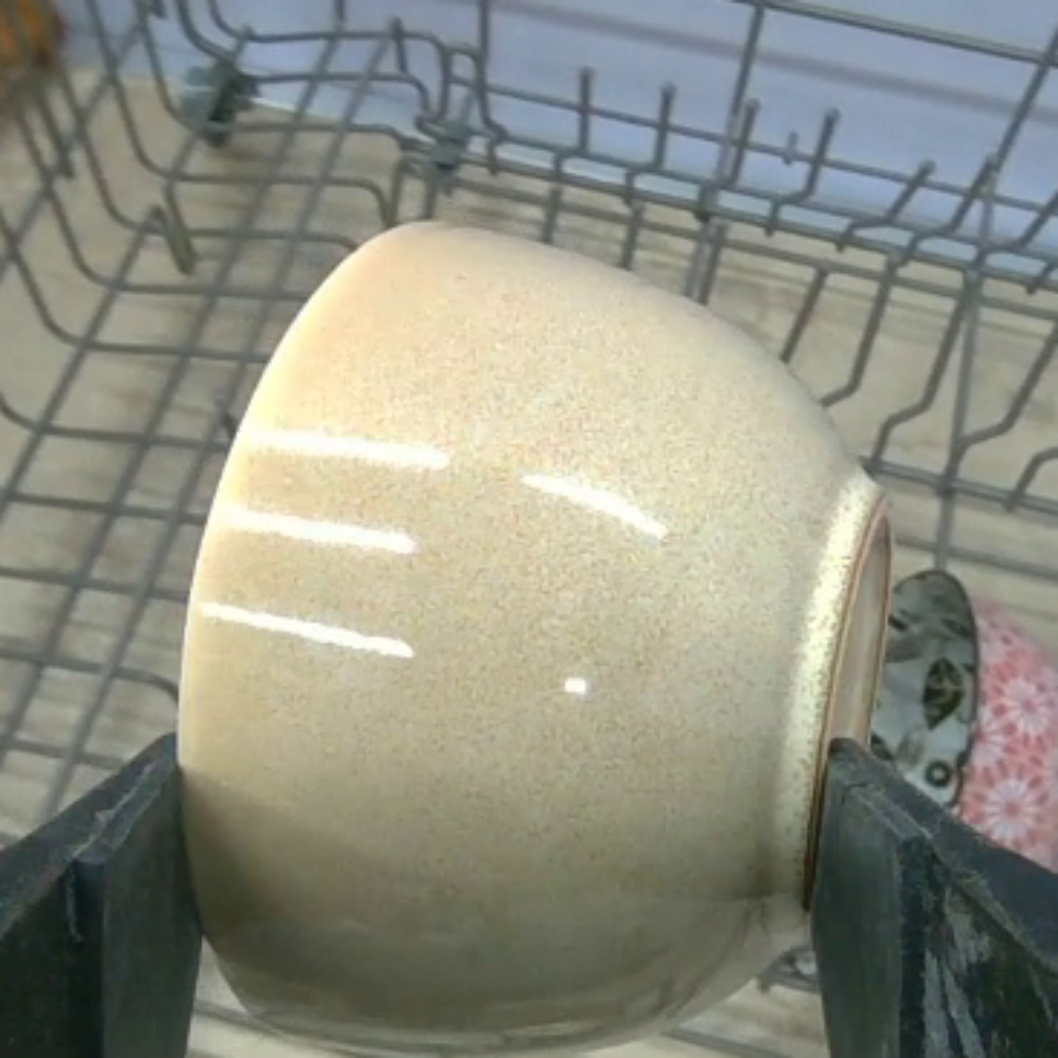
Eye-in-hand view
Ignore everything else; how wide is the beige bowl? Tell me briefly. Answer: 6.8 centimetres wide.
Camera-to-beige bowl range? Tell me briefly. Answer: Close to 12.5 centimetres.
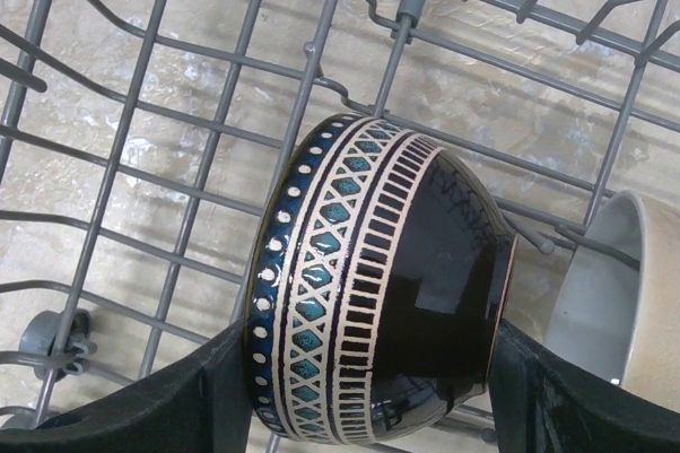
Ignore everything else; how wide is the dark patterned bowl? Tell me briefly. Answer: 6.6 centimetres wide.
Camera-to-dark patterned bowl range? Tell me briefly. Answer: Close to 11.6 centimetres.
